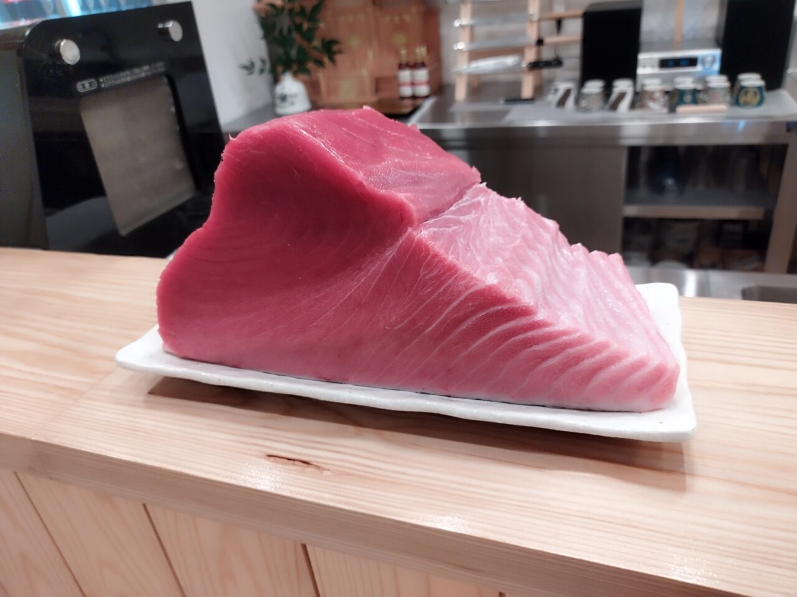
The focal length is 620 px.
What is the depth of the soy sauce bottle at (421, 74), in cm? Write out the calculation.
Opposite edges: (418, 46), (422, 98)
True span ≈ 18.1 cm
Span in the image = √((422 - 418)² + (98 - 46)²) = 52 px
Distance from the camera = focal length × true span / span in the image = 620 × 18.1 / 52 = 215.8 cm
